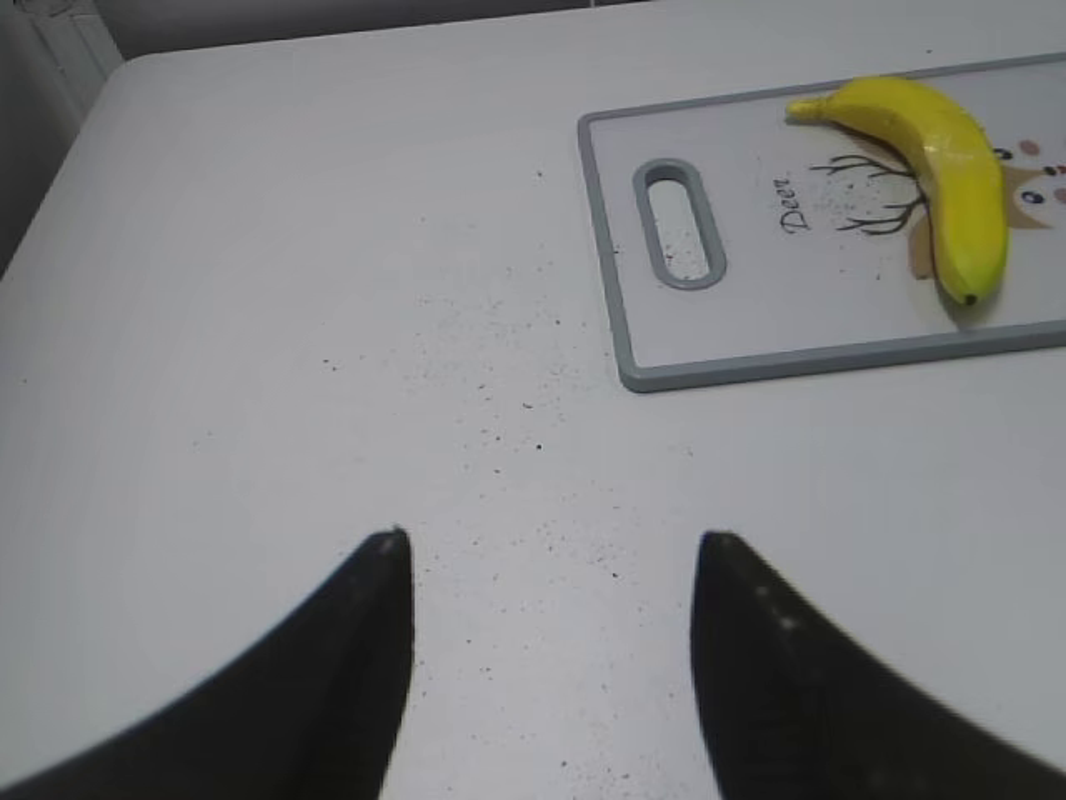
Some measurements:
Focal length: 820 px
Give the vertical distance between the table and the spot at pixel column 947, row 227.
3.2 centimetres

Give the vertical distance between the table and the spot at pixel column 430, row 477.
0.0 centimetres

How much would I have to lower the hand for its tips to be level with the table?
21.5 centimetres

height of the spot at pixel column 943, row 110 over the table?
3.9 centimetres

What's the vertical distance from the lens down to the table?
32.9 centimetres

